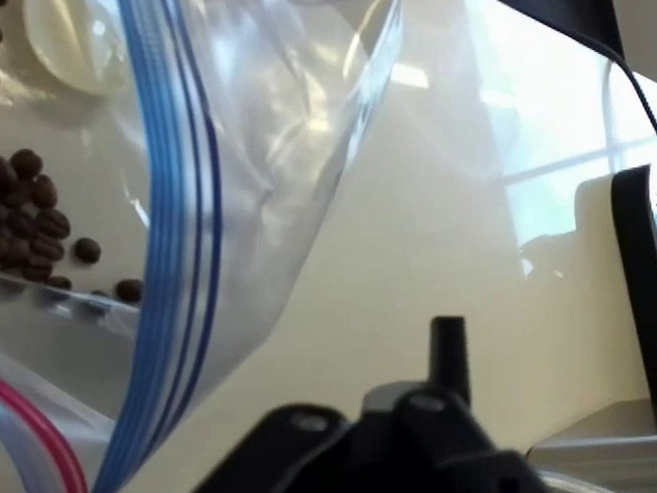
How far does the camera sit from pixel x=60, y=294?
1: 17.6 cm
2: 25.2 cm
2
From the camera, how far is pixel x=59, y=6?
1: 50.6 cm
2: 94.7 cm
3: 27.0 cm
3
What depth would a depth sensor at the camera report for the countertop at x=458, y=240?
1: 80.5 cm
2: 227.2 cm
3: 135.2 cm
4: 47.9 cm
4
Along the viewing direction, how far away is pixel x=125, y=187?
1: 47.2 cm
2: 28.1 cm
2
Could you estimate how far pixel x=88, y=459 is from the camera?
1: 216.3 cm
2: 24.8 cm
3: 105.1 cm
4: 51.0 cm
2
